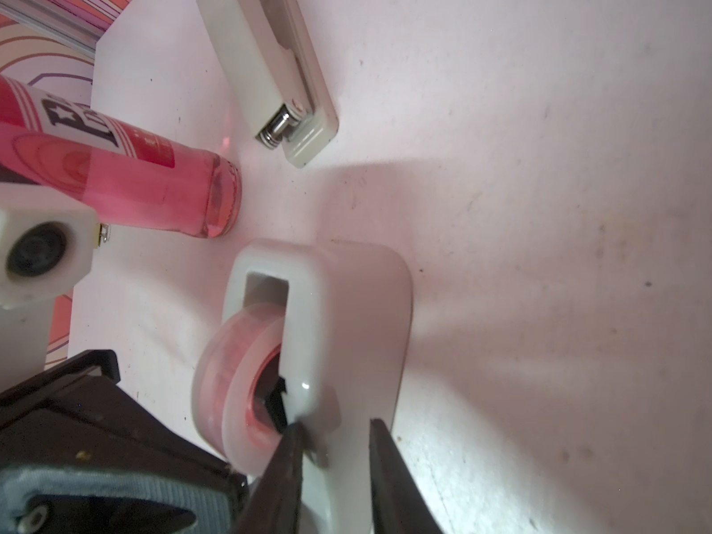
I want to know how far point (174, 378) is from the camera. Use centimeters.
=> 24.0 centimeters
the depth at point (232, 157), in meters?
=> 0.209 meters
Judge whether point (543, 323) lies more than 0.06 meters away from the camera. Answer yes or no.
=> yes
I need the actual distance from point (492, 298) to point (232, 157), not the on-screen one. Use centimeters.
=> 18.8 centimeters
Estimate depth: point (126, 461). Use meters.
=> 0.101 meters
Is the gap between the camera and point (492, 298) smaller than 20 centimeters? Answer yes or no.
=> yes
